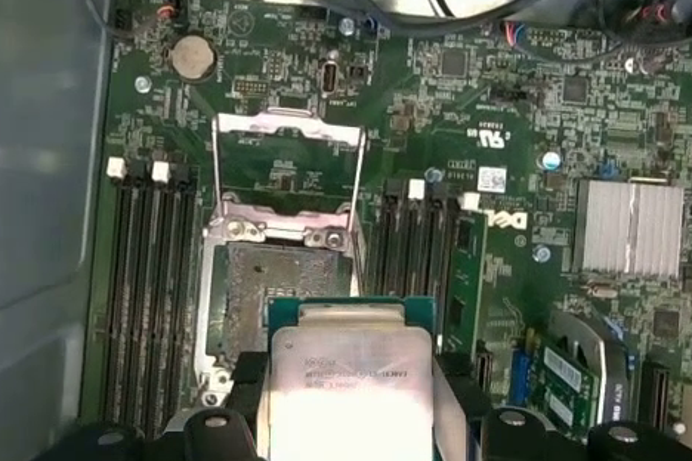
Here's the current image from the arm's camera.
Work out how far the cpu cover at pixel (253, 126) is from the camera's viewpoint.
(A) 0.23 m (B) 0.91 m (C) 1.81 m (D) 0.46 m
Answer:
A
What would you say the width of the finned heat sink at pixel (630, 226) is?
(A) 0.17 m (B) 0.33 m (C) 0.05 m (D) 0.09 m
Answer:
C
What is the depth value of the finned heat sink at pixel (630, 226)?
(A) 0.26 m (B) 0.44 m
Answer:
A
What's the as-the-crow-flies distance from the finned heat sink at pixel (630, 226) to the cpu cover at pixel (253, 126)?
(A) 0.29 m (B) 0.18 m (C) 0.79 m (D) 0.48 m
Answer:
B
